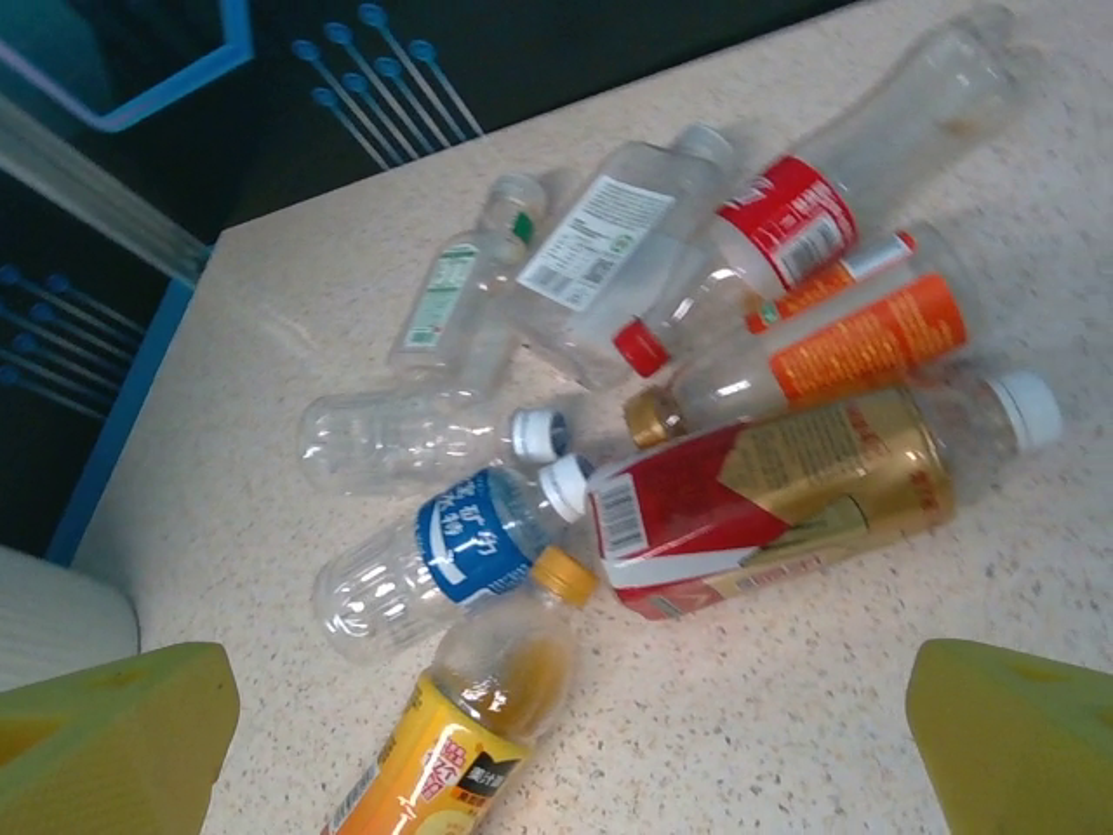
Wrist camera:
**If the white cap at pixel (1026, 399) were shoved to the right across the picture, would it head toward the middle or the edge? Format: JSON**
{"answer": "the edge"}

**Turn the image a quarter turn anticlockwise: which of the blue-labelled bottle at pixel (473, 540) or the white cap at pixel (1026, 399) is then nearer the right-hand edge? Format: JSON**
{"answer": "the blue-labelled bottle"}

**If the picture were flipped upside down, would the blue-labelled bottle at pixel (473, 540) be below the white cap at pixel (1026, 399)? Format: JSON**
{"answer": "no"}

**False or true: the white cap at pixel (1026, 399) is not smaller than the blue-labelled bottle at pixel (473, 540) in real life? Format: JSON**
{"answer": "false"}

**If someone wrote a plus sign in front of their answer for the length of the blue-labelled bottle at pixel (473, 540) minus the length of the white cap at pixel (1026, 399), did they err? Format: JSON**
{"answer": "no"}

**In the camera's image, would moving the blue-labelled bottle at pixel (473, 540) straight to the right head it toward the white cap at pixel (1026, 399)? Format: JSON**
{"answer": "yes"}

